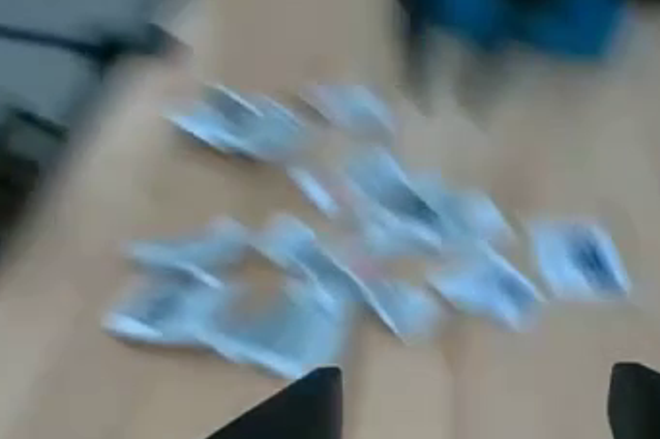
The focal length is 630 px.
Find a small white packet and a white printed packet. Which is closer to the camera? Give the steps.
Small white packet: pixel (575, 250), depth ≈ 37.9 cm
White printed packet: pixel (198, 256), depth ≈ 32.2 cm
Comparison: 32.2 < 37.9
Closer: white printed packet
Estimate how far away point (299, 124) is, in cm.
41.2
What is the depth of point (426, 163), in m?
0.411
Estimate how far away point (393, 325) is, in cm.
31.4
